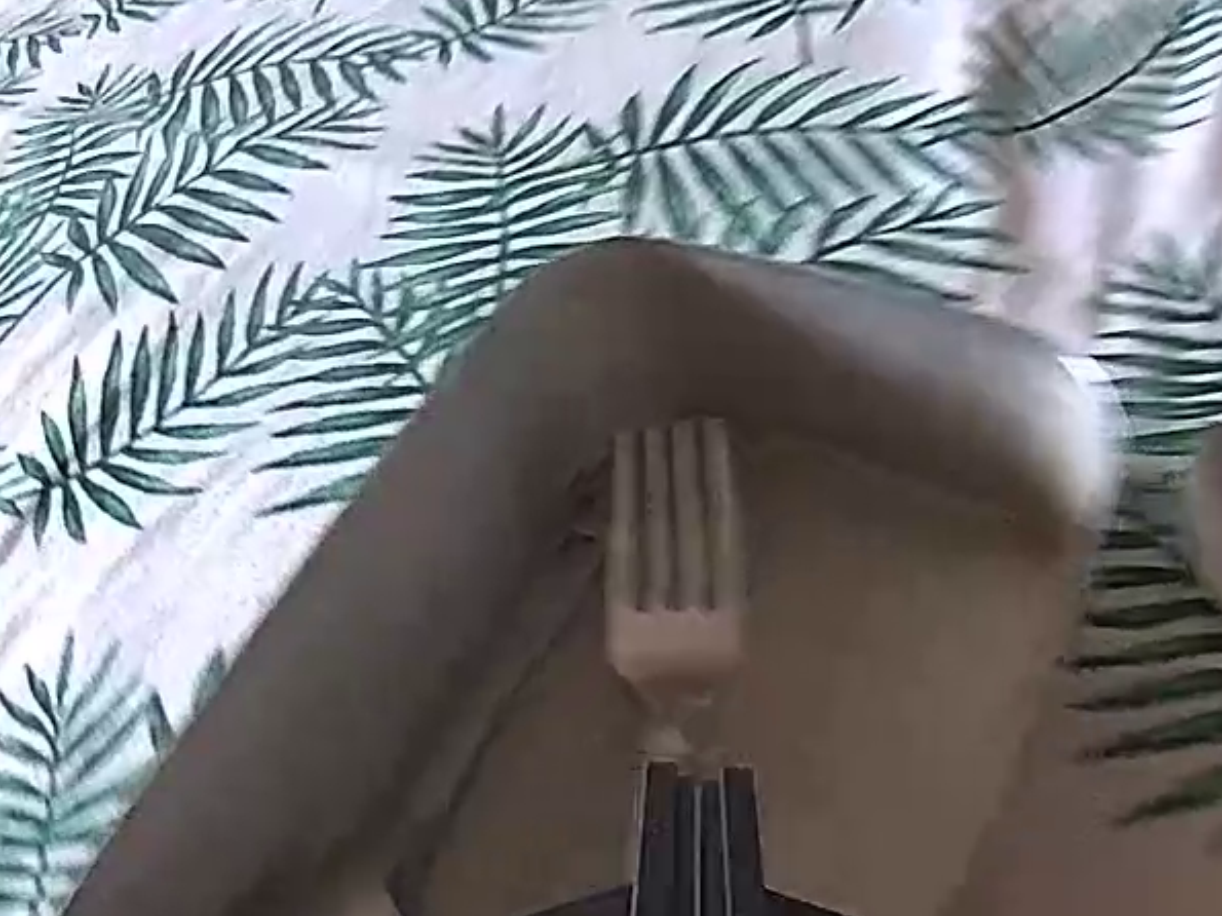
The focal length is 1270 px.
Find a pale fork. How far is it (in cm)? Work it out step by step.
Location: (674, 569)
Edges: (604, 589), (744, 589)
Size in the image = 744 − 604 = 140 px
True size ≈ 2.8 cm
Distance = focal length × true size ÷ size in the image = 1270 × 2.8 ÷ 140 = 25.4 cm
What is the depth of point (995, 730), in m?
0.23
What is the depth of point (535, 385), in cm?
24.9
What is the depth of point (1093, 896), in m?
0.21
